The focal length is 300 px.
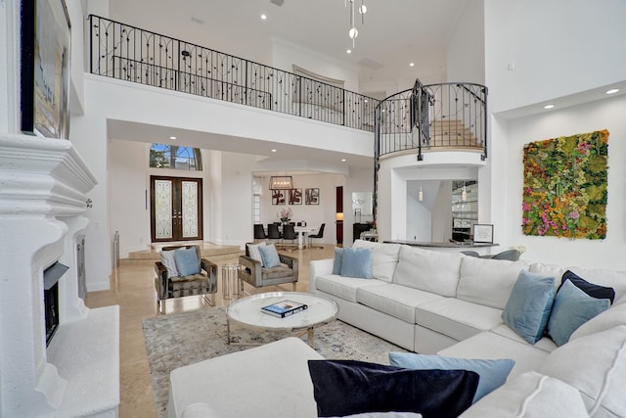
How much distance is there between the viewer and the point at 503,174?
5.52 m

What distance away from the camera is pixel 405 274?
3490 millimetres

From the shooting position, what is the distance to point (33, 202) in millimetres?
1165

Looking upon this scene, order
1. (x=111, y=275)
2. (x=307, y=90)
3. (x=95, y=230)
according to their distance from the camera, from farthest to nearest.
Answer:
(x=307, y=90) → (x=111, y=275) → (x=95, y=230)

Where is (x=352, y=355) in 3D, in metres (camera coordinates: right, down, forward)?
(0.36, 1.33, 2.73)

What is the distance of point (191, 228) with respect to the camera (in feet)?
34.1

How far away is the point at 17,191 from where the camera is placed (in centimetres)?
112

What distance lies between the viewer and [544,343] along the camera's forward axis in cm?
199

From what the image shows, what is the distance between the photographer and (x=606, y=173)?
172 inches

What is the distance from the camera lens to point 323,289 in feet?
12.9

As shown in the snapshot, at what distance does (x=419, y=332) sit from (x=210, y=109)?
4905 millimetres

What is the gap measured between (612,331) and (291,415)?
1200mm

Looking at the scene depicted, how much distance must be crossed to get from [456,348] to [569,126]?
4800 millimetres

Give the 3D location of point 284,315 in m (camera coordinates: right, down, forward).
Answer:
(-0.26, 0.95, 2.70)

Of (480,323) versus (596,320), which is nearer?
(596,320)

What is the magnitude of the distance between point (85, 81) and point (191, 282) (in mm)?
3442

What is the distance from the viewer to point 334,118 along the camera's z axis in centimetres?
888

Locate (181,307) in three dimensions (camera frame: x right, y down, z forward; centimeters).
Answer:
(-180, 135, 413)

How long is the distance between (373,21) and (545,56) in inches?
152

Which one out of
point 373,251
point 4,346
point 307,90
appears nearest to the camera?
point 4,346

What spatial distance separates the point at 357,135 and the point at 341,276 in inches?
180

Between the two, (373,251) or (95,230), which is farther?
(95,230)

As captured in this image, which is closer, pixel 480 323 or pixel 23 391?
pixel 23 391
